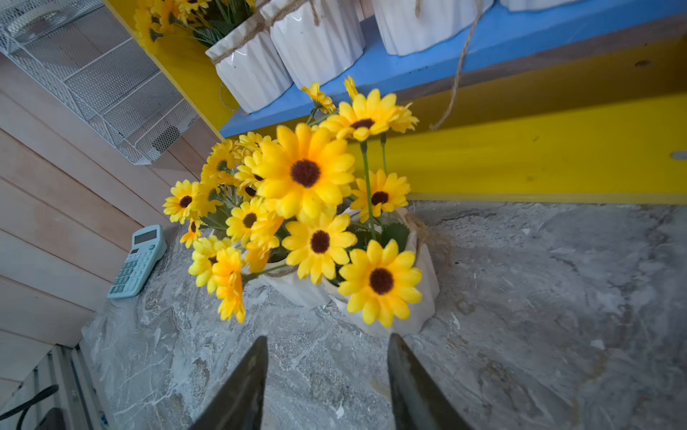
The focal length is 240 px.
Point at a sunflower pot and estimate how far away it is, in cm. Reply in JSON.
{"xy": [316, 33], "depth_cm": 23.8}
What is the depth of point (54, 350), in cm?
50.8
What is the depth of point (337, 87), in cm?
24.6
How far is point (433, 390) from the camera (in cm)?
6.8
